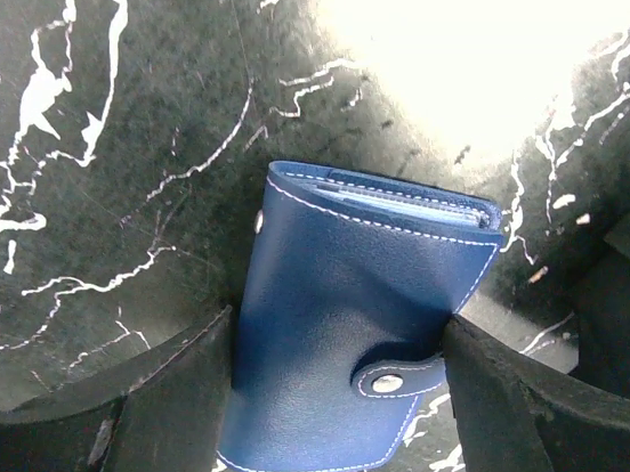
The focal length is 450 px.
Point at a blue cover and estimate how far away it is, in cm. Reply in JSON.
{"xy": [366, 260], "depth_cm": 11.9}
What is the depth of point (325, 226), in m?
0.112
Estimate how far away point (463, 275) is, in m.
0.130
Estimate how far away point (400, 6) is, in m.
0.108
